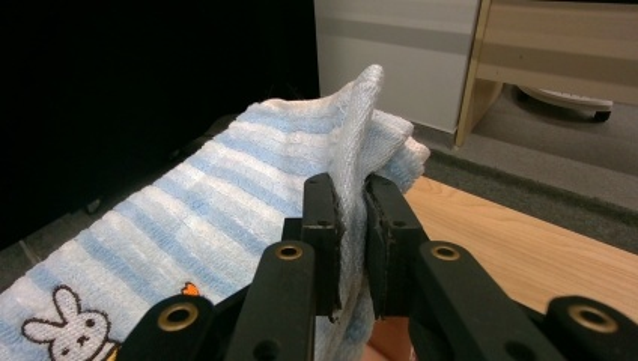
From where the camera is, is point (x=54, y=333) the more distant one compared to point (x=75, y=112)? no
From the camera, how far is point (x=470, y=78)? 123.5 cm
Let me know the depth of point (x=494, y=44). 113.3 cm
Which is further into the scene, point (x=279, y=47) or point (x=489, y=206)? point (x=279, y=47)
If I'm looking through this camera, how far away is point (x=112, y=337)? 9.3 cm
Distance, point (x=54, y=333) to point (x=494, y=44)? 135.1 cm
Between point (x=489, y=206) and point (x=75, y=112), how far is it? 121.0 cm
